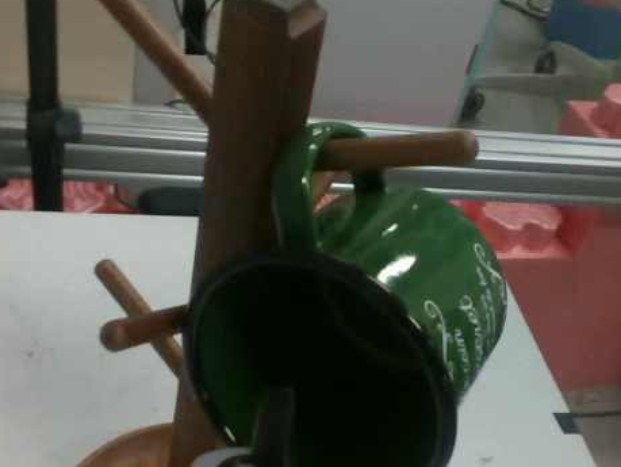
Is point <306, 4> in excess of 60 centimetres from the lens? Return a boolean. False
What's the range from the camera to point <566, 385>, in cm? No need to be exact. Roughly 136 centimetres.
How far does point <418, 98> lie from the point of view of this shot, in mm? Roughly 1110 millimetres.
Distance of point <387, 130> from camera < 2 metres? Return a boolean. True
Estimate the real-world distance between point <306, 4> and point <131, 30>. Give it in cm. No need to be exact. Roughly 6 centimetres.
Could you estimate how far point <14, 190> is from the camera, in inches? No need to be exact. Roughly 38 inches.
